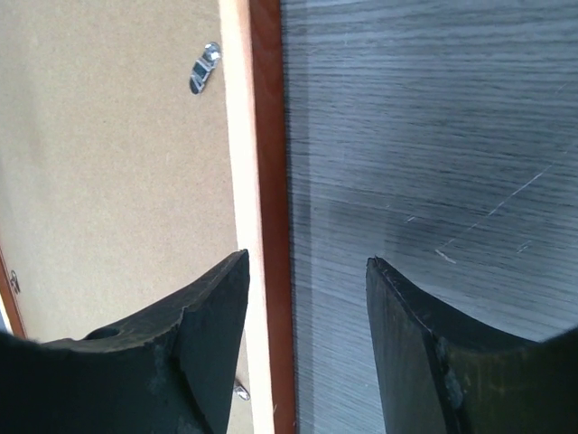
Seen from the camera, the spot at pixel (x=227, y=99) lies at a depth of 154 mm.
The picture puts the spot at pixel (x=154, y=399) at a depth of 65 mm.
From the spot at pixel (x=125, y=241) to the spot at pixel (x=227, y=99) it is 137 mm.
